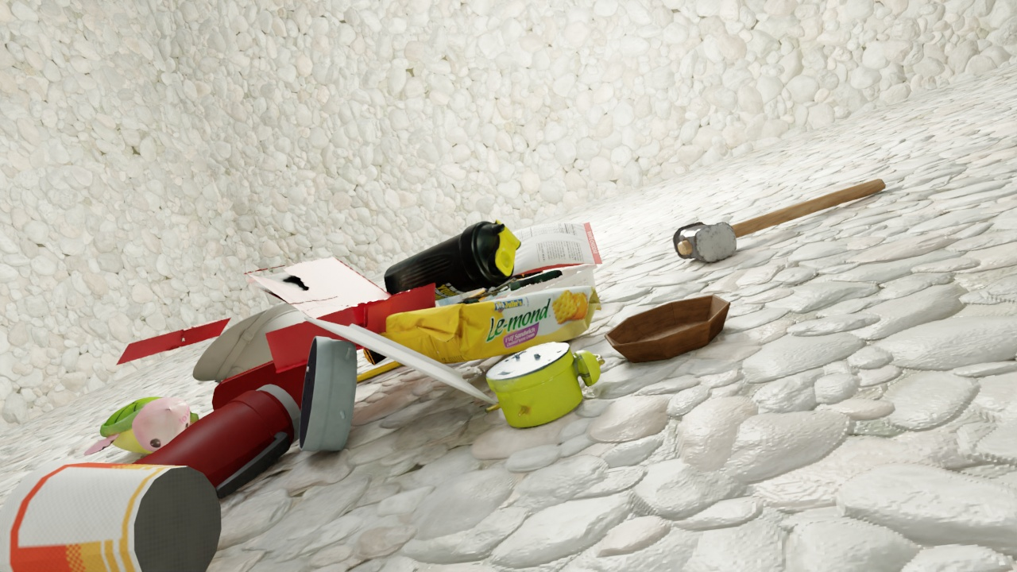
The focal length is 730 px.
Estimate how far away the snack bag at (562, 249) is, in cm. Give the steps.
Opposite edges: (515, 255), (596, 243)
Real size across the view: about 12.5 cm
Apparent size = sqrt((596 - 515)^2 + (255 - 243)^2) = 82 px
Depth = focal length * real size / apparent size = 730 * 12.5 / 82 = 111.3 cm
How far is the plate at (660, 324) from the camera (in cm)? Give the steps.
Opposite edges: (609, 343), (730, 302)
Real size across the view: about 12.9 cm
Apparent size = sqrt((730 - 609)^2 + (343 - 302)^2) = 128 px
Depth = focal length * real size / apparent size = 730 * 12.9 / 128 = 73.6 cm
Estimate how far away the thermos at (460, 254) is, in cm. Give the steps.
Opposite edges: (390, 294), (511, 231)
Real size across the view: about 19.9 cm
Apparent size = sqrt((511 - 390)^2 + (294 - 231)^2) = 136 px
Depth = focal length * real size / apparent size = 730 * 19.9 / 136 = 106.8 cm
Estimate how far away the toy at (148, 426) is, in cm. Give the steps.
Opposite edges: (85, 455), (185, 401)
Real size across the view: about 17.6 cm
Apparent size = sqrt((185 - 85)^2 + (455 - 401)^2) = 114 px
Depth = focal length * real size / apparent size = 730 * 17.6 / 114 = 112.7 cm
